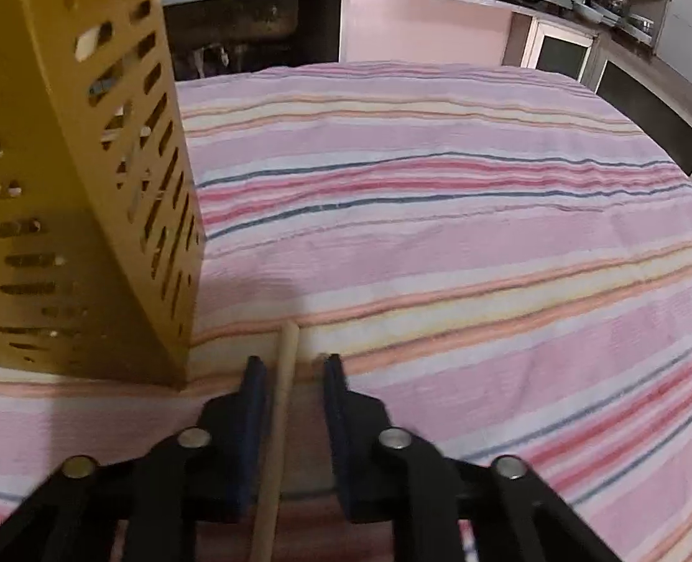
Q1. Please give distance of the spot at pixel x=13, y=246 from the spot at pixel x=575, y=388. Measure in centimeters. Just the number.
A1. 18.8

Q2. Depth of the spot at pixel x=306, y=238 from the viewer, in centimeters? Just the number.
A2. 16.2

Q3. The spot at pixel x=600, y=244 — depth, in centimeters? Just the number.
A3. 17.9

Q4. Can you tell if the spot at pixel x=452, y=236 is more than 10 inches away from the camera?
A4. no

